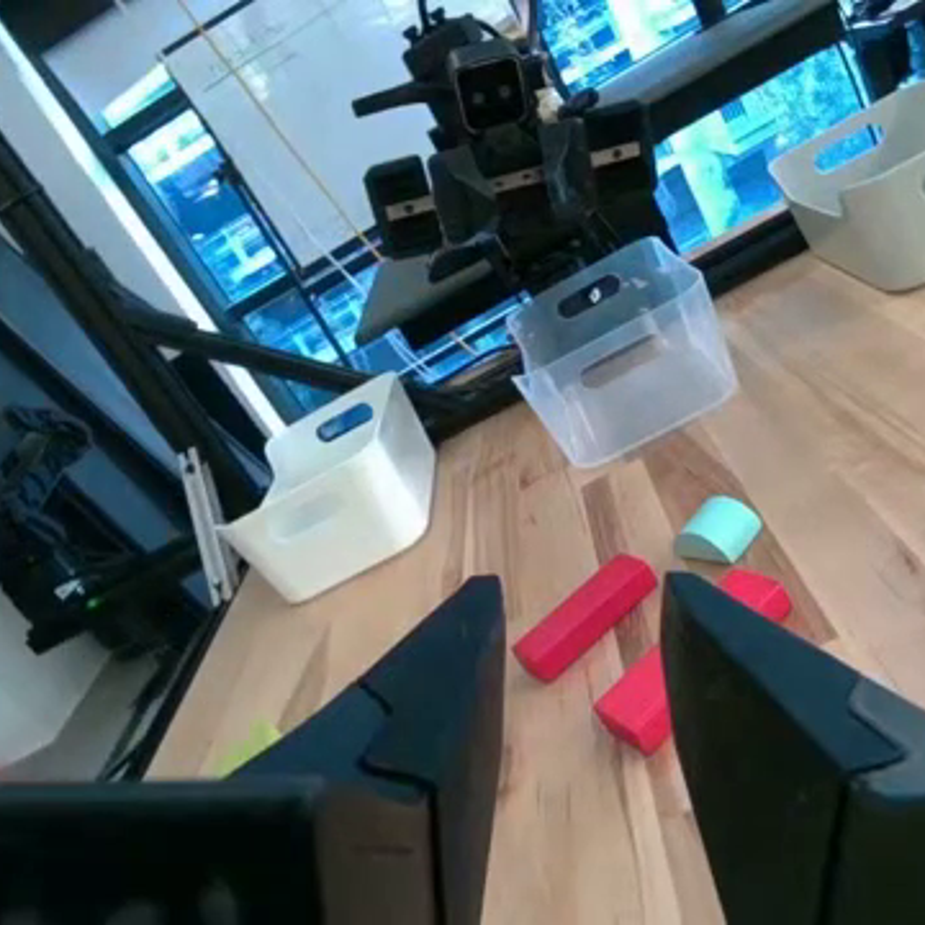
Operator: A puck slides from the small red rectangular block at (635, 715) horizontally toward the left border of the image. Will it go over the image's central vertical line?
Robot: yes
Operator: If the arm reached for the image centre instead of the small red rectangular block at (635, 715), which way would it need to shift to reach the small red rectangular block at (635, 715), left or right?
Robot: right
